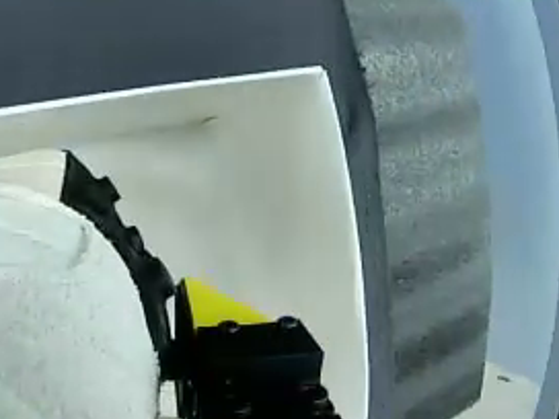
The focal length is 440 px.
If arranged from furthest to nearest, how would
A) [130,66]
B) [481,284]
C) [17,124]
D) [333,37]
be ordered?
[481,284]
[333,37]
[130,66]
[17,124]

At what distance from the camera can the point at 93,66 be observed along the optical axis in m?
0.22

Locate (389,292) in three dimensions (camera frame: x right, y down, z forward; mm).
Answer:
(85, 64, 320)

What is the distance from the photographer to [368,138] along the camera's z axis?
29.8 cm

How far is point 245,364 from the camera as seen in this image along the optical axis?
0.295ft

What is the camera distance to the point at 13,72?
20.5cm

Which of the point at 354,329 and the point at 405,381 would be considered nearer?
the point at 354,329

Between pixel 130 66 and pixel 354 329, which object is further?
pixel 130 66

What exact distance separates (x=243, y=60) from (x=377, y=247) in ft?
0.53

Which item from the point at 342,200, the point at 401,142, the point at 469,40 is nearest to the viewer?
the point at 342,200

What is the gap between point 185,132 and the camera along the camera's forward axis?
24.3 cm

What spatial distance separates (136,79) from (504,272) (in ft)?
1.21

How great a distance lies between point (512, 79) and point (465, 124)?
0.10 meters

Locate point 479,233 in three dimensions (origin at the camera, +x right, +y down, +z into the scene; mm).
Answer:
(180, 29, 358)

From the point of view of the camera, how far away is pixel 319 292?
0.449ft

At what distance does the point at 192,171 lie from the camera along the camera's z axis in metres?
0.25

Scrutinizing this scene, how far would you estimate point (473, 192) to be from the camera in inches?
13.77

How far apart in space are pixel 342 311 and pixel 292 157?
2.03 inches

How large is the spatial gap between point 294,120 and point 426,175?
228 millimetres

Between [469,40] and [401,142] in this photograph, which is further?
[469,40]

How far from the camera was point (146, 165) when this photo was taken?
237mm

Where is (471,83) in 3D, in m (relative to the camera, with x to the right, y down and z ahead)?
(0.172, -0.096, 0.341)

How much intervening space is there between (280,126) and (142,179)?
0.446 ft
